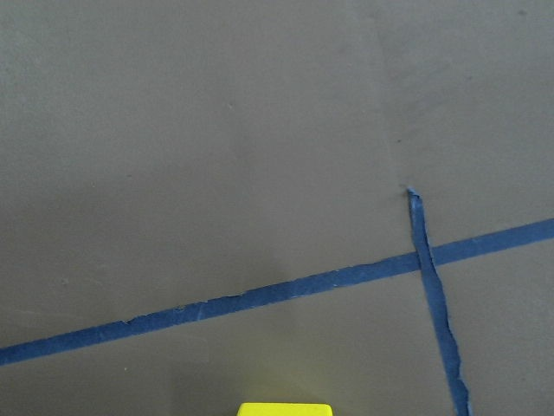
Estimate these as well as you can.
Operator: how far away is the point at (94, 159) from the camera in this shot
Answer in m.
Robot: 0.224
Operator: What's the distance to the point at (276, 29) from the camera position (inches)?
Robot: 8.4
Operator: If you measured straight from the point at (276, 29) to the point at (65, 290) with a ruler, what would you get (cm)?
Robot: 18.5
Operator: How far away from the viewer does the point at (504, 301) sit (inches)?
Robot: 8.2
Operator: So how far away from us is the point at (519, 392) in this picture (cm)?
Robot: 20.8
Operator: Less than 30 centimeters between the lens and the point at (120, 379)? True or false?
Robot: true
